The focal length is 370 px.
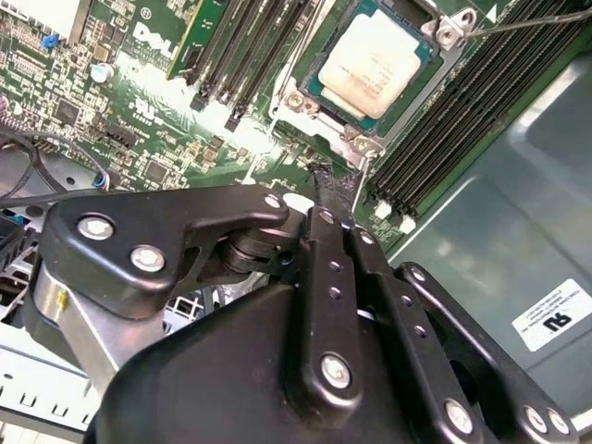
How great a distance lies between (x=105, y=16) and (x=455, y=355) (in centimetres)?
21.7

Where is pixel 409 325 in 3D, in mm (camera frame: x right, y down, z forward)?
(27, 24, 85)

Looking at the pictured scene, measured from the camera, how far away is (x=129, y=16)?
18.5 centimetres

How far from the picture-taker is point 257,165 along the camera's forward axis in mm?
229

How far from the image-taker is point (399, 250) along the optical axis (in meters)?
0.253

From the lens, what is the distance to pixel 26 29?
0.617ft

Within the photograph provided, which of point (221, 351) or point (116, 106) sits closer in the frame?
point (221, 351)

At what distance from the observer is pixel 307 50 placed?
19.2 cm

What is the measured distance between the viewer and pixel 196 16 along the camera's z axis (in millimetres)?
158

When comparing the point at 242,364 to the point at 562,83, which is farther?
the point at 562,83

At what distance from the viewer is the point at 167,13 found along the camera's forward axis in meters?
0.185

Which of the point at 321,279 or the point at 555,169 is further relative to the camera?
the point at 555,169

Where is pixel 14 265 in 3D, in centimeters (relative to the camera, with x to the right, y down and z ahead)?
(-17.2, 2.8, 22.3)

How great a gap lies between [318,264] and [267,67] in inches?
5.54

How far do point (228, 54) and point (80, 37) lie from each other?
78 mm

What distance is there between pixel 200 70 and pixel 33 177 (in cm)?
12.9

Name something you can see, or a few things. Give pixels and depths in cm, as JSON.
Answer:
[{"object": "cpu cover", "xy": [360, 139], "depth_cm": 21.2}, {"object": "black linkage bars", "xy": [328, 304], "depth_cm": 7.8}]

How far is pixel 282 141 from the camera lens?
0.220 metres
